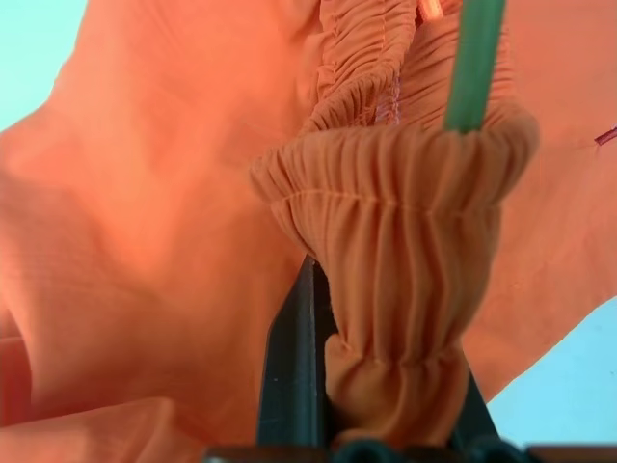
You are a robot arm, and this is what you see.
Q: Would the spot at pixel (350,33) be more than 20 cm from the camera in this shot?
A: no
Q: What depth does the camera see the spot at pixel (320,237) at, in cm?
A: around 6.9 cm
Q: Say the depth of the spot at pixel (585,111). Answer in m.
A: around 0.163 m
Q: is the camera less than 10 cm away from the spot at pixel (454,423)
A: yes
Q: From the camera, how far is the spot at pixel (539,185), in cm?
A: around 16.4 cm
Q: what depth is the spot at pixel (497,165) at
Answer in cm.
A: around 7.0 cm
